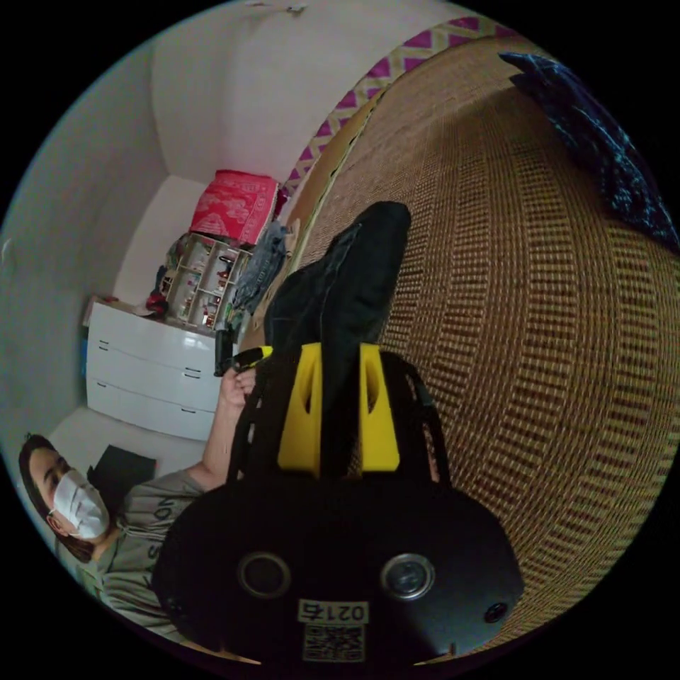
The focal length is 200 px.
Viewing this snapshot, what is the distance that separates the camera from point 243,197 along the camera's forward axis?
224.5 cm

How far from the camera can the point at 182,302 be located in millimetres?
2566

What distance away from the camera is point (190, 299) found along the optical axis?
2.63 meters

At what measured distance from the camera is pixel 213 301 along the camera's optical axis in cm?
280.8

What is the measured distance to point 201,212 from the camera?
84.22 inches

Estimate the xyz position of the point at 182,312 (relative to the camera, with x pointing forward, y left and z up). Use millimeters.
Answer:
(2595, 2549, 517)

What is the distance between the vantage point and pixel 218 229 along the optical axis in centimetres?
230.6

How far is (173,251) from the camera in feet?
7.50

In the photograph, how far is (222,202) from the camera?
7.180 feet

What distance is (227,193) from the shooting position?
7.067ft
